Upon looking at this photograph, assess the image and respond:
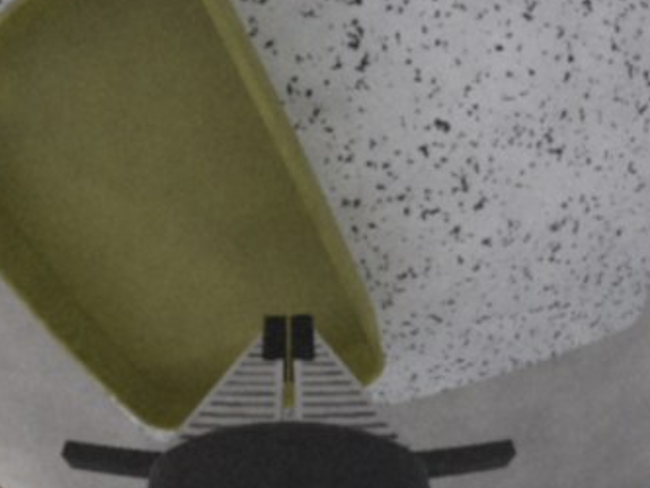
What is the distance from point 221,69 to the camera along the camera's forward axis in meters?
0.126

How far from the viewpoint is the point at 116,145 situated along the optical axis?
0.136 m

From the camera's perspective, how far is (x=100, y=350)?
176mm

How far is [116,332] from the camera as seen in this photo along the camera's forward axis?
0.607 feet

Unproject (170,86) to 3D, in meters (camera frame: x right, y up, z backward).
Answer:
(-0.049, 0.051, -0.127)

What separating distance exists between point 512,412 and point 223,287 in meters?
0.201

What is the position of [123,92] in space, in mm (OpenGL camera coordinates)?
(-66, 51, -126)

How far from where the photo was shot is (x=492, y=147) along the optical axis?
0.149 meters

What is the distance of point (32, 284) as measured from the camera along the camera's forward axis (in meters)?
0.148

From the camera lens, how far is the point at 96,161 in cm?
13.9

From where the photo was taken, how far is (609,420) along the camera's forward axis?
0.275 metres
